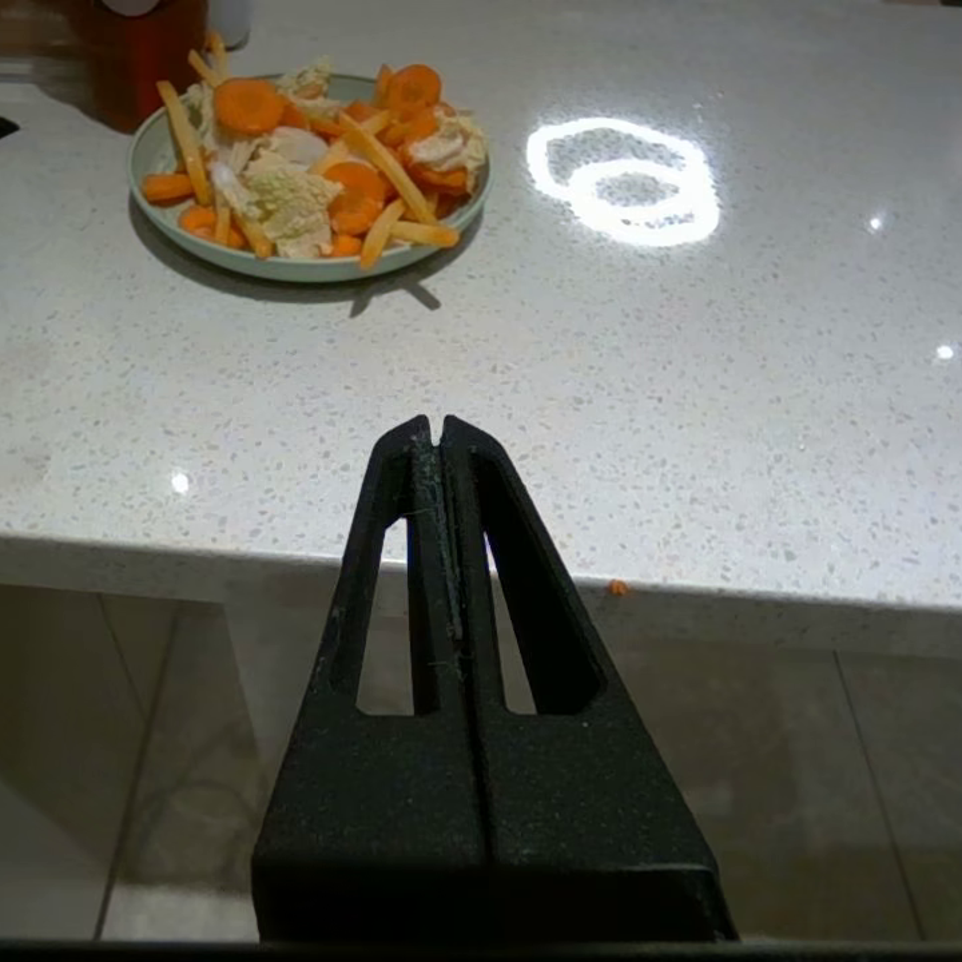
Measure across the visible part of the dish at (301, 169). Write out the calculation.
Actual size ≈ 19.9 cm
Opposite edges: (129, 156), (489, 184)
Apparent size = √((489 - 129)² + (184 - 156)²) = 361 px
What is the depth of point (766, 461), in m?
0.377
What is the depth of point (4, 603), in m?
0.632
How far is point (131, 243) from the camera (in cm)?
46.5
